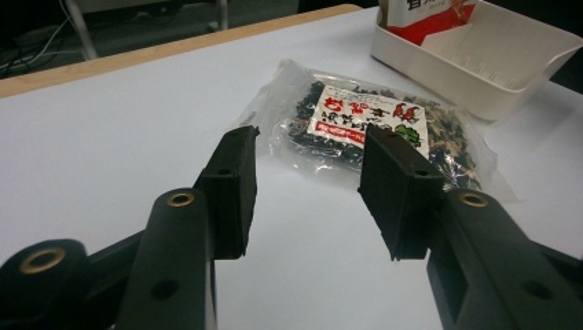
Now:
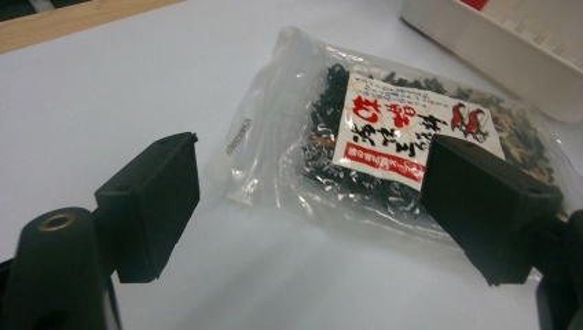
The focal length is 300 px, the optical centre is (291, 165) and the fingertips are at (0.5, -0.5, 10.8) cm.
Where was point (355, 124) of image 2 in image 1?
[324, 111]
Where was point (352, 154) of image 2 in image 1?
[321, 128]
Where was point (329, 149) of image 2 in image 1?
[306, 125]
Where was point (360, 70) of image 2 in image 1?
[334, 84]
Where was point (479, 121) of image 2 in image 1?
[414, 113]
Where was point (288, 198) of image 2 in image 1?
[277, 150]
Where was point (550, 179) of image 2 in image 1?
[463, 148]
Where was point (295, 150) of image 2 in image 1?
[283, 125]
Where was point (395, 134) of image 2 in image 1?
[351, 118]
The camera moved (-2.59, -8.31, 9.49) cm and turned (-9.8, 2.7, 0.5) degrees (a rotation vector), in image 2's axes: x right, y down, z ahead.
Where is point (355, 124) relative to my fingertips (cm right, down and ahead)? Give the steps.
Same point in image 1: (324, 111)
Lens distortion: small
Corrected for the turn = (324, 111) rotated by (9.8, -2.7, -0.5) degrees = (310, 56)
Disparity in y = 56 − 124 = -68 px
Pixels from centre = 56 − 165 = -109 px
Depth = (focal length × move down − pixels from centre × move ahead) ÷ disparity = (300 × (-8.31) − (-109) × 9.49) ÷ (-68) = (-2493 − (-1034.41)) ÷ (-68) = -1458.59 ÷ (-68) = 21.4 cm
Right of the camera = (x − centre x) × depth ÷ focal length = (355 − 291) × 21.4 ÷ 300 = 4.6 cm
Down from the camera = (y − centre y) × depth ÷ focal length = (124 − 165) × 21.4 ÷ 300 = -2.9 cm
Offset = (right, down, depth) − fingertips = (4.6, -2.9, 21.4) − (0.5, -0.5, 10.8) = (4.1, -2.4, 10.6) cm
Between the fingers? no
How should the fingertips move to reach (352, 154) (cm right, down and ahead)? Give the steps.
Same point in image 1: (321, 128)
Lens distortion: small
Corrected for the turn = (321, 128) rotated by (9.8, -2.7, -0.5) degrees = (307, 74)
Disparity in y = 74 − 154 = -80 px
Pixels from centre = 74 − 165 = -91 px
Depth = (focal length × move down − pixels from centre × move ahead) ÷ disparity = (300 × (-8.31) − (-91) × 9.49) ÷ (-80) = (-2493 − (-863.59)) ÷ (-80) = -1629.41 ÷ (-80) = 20.4 cm
Right of the camera = (x − centre x) × depth ÷ focal length = (352 − 291) × 20.4 ÷ 300 = 4.1 cm
Down from the camera = (y − centre y) × depth ÷ focal length = (154 − 165) × 20.4 ÷ 300 = -0.7 cm
Offset = (right, down, depth) − fingertips = (4.1, -0.7, 20.4) − (0.5, -0.5, 10.8) = (3.6, -0.2, 9.6) cm
Between the fingers? no
